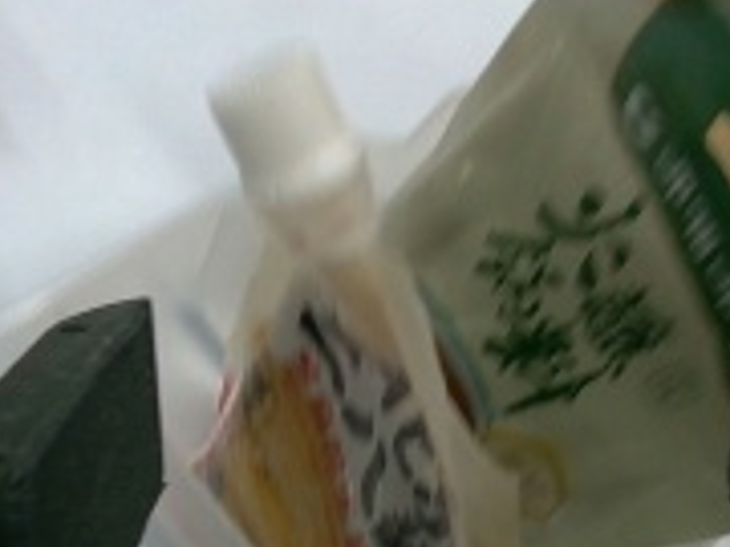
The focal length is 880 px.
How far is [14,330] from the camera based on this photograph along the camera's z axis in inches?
10.22

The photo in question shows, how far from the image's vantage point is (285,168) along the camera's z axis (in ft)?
0.41

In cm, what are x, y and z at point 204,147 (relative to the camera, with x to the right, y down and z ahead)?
(-5.5, -4.3, 30.3)

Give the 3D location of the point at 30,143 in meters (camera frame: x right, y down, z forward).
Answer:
(-0.107, -0.042, 0.285)

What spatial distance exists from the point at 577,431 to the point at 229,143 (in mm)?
129

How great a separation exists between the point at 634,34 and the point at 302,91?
0.08 m

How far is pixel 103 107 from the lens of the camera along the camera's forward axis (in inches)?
11.73

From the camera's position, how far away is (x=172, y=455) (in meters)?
0.26

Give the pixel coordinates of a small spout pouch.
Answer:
[367, 443]

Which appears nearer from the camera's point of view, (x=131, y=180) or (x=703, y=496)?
(x=703, y=496)

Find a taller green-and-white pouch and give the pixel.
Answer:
(610, 301)

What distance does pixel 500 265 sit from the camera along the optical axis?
0.22 m

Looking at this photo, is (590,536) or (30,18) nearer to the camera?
(590,536)

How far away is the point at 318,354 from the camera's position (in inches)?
5.78

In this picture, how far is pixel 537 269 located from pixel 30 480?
0.543ft

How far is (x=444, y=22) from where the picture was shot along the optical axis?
0.36 metres

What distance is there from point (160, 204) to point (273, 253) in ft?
0.53

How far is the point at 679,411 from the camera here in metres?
0.20
